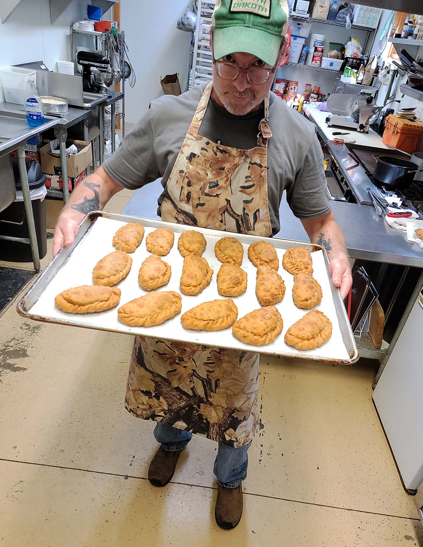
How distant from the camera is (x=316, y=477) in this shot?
5.97 ft

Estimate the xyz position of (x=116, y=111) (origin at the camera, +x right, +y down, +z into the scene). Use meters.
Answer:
(-1.46, -2.49, 5.70)

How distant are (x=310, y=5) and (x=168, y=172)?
5.04m

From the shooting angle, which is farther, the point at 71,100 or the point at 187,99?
the point at 71,100

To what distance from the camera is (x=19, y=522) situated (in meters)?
1.50

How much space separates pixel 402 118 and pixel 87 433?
363 centimetres

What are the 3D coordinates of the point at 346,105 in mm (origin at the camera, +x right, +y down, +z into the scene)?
(1646, -2038, 4523)

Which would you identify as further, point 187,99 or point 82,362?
point 82,362

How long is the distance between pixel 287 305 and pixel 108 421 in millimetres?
1256

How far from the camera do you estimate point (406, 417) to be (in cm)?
184

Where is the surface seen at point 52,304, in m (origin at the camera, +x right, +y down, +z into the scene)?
(-0.44, 0.09, 1.03)

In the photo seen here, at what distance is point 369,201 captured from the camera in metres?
2.30

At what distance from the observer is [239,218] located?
134cm

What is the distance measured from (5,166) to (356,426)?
2658mm

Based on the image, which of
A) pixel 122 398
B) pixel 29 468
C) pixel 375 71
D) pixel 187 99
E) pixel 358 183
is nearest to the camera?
pixel 187 99

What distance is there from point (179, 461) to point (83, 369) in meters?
0.80

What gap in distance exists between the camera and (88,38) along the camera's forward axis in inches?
193

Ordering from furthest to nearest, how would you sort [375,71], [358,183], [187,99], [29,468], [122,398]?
[375,71] → [358,183] → [122,398] → [29,468] → [187,99]

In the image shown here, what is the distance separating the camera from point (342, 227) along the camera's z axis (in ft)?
6.53

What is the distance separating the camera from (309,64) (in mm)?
5242

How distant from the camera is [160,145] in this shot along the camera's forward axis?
130 cm

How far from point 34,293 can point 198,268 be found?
50cm
